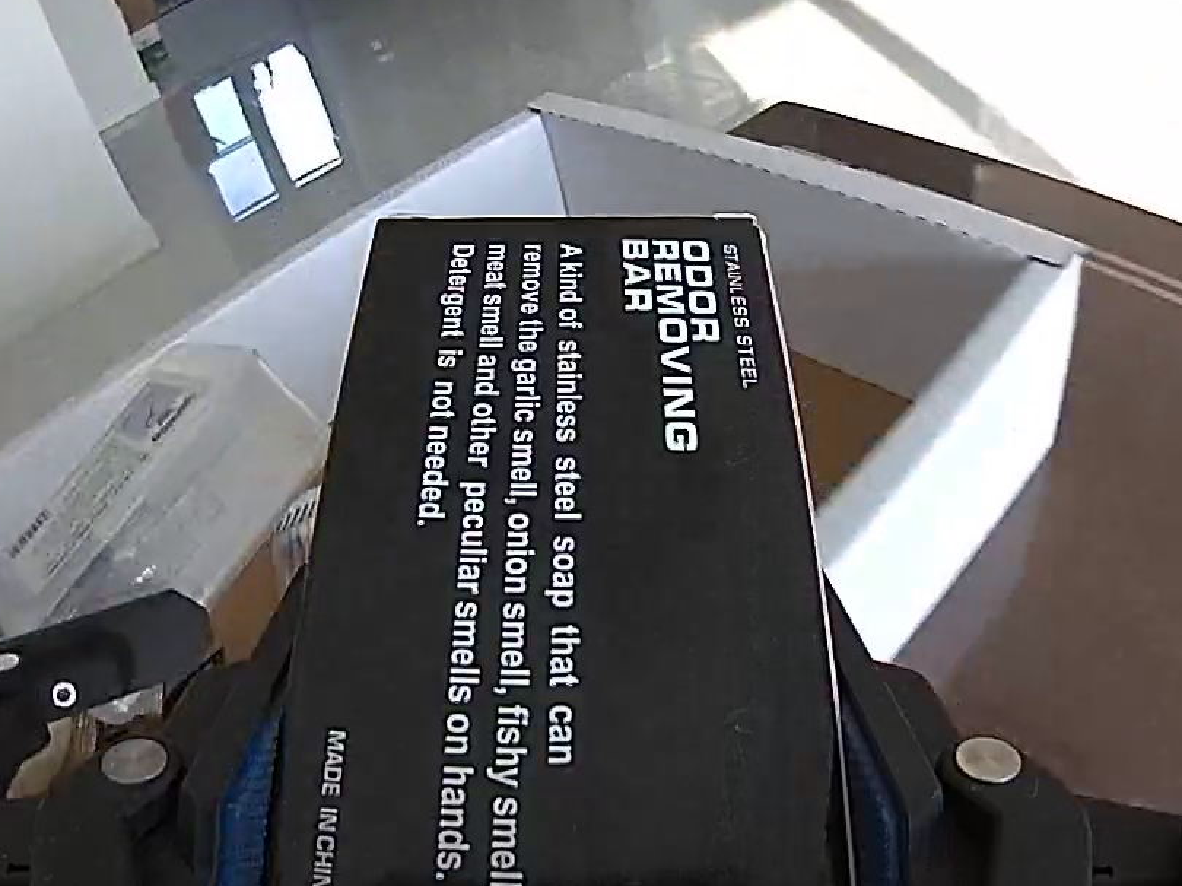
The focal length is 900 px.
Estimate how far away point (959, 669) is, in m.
0.277
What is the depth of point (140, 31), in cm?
338.2
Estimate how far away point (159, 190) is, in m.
2.348
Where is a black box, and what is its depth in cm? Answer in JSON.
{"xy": [556, 750], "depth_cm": 8.5}
